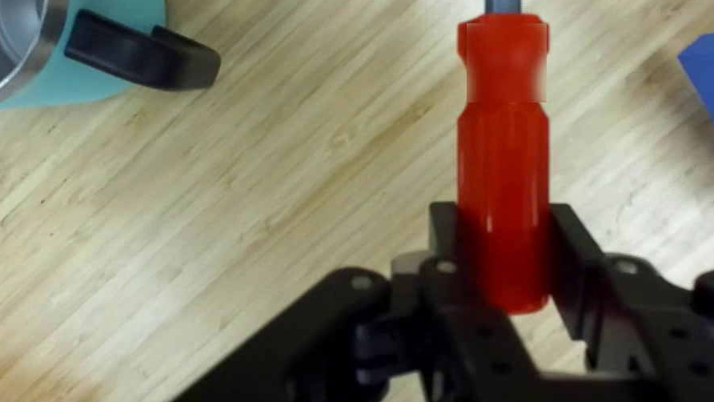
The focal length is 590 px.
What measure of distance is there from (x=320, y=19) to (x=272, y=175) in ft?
0.277

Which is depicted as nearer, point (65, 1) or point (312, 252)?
point (65, 1)

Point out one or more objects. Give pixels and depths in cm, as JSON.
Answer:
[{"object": "red handle", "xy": [503, 185], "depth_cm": 14.9}]

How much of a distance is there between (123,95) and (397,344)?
0.238m

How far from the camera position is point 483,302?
10.7 cm

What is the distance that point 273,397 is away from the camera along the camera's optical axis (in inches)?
3.57

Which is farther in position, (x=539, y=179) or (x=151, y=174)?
(x=151, y=174)

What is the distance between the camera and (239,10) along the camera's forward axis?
0.293m

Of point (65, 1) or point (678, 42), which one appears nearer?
point (65, 1)

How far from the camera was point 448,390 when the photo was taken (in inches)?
3.93

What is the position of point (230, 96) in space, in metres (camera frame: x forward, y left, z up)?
(0.304, 0.064, 0.054)

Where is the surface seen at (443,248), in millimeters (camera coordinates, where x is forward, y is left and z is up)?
(137, -20, -11)

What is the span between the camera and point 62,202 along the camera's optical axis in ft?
1.053

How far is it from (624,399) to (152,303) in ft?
0.950

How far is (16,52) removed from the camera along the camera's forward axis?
0.941 feet

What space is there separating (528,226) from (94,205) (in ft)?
0.820

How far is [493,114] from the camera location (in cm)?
15.0

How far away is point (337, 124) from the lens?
0.305 m
